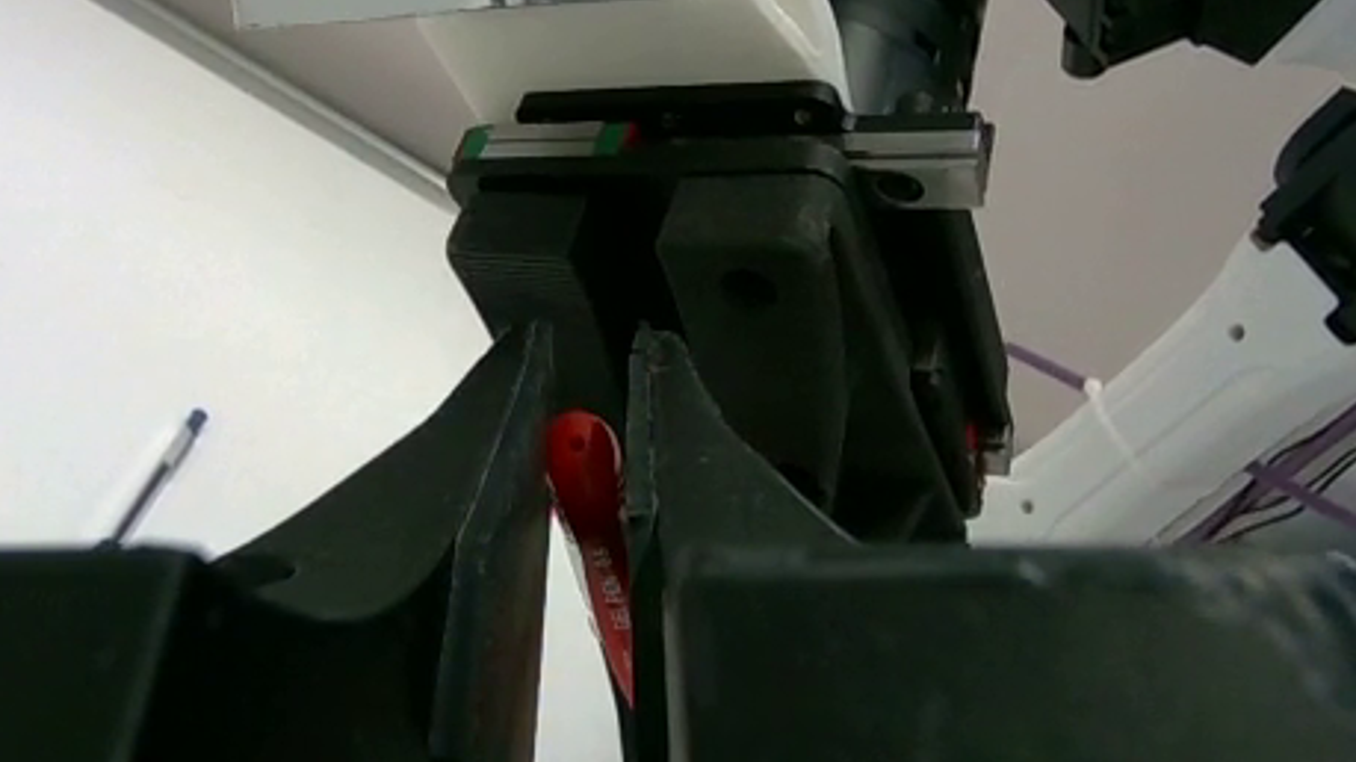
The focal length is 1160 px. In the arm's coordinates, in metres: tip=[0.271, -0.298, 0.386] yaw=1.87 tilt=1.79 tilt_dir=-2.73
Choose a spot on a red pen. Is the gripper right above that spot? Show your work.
Red pen: at (580, 456)
Where the gripper would land: below the picture
Gap right in the picture ≈ -0.001 m
Gap up in the picture ≈ -0.022 m (as if seen from straight overhead; perspective puts the point's pixel above the landing spot)
Picture right, in the arm's axes = (cos(yaw), sin(yaw)) = (cos(1.87), sin(1.87)) = (-0.295, 0.956)
Picture up, in the arm's axes = (-sin(yaw), cos(yaw)) = (-0.956, -0.295)
Move = gap right × picture right + gap up × picture up = -0.001 × (-0.295, 0.956) + (-0.022) × (-0.956, -0.295) = (0.021, 0.006) m
Goal = tip + move = (0.271, -0.298) + (0.021, 0.006) = (0.292, -0.292) m
Length of the move = √(0.021² + 0.006²) = 0.022 m
Lined up (within 0.02 m)? 0.022 ≥ 0.02, so no
